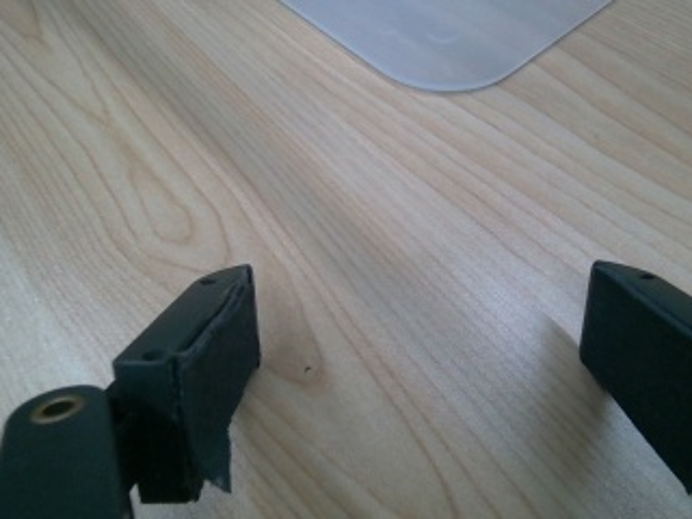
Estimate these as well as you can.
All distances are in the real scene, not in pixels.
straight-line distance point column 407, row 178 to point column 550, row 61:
2.7in.
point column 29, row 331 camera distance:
4.4in.
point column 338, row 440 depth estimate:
3.8in.
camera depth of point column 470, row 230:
4.7in.
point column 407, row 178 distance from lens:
5.0in.
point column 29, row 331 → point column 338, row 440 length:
3.0in.
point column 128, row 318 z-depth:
4.4in.
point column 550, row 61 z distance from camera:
5.8in.
